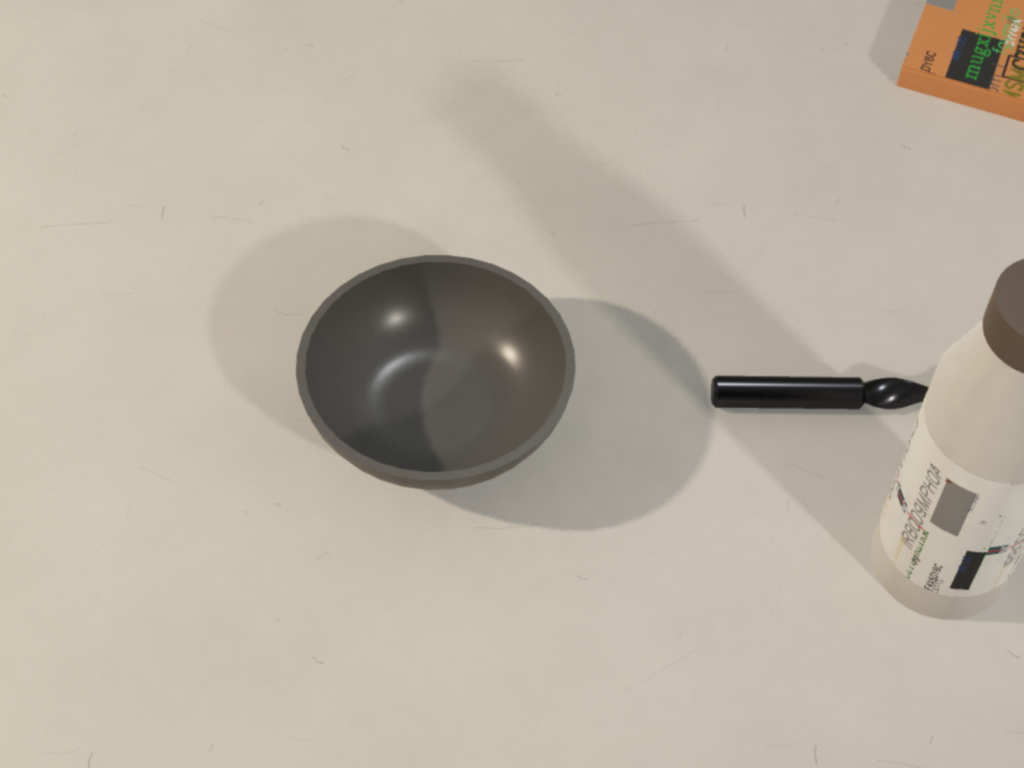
Query: Hey, which is nearer the camera, the spot at (946, 507) or the spot at (6, 160)? Return JSON.
Result: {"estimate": "spot at (946, 507)"}
Query: What's the depth to the spot at (689, 670), in mm? Return JSON.
Result: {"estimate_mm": 513}
Query: Please report the distance between the lens and the bowl near (435, 371). (in mm) Return JSON.
Result: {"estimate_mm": 572}
Query: I want to know how far the spot at (946, 507) is from the bowl near (435, 371). (in mm) Return JSON.
Result: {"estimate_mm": 179}
